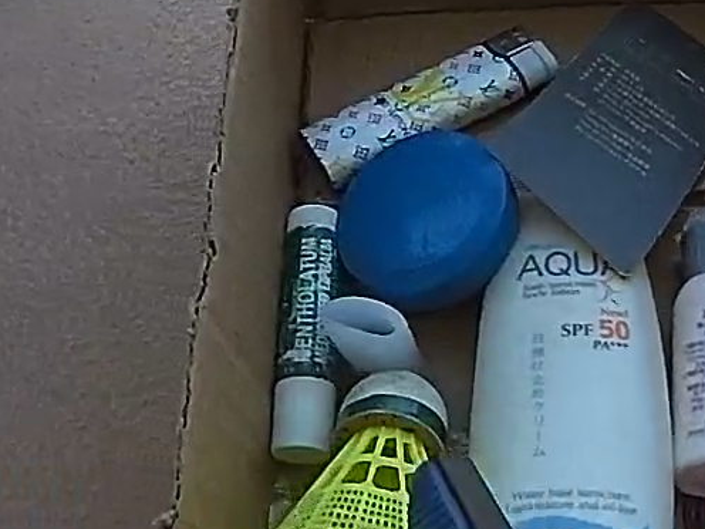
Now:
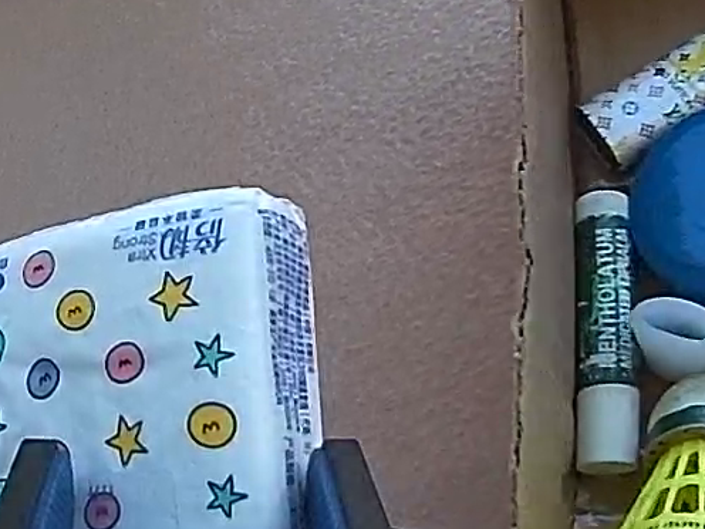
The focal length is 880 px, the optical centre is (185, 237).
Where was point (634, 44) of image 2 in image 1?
[365, 77]
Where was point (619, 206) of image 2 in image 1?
[326, 219]
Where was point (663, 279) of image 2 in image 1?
[360, 283]
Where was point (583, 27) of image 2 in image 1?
[319, 61]
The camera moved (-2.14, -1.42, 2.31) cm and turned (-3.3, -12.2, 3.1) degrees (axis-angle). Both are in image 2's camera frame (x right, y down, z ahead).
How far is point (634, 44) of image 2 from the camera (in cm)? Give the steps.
Match in image 1: (365, 77)
Lens distortion: too large to triangulate
Estimated depth ≈ 23.2 cm
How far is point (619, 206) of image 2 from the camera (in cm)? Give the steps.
Match in image 1: (326, 219)
Lens distortion: too large to triangulate
Estimated depth ≈ 20.1 cm
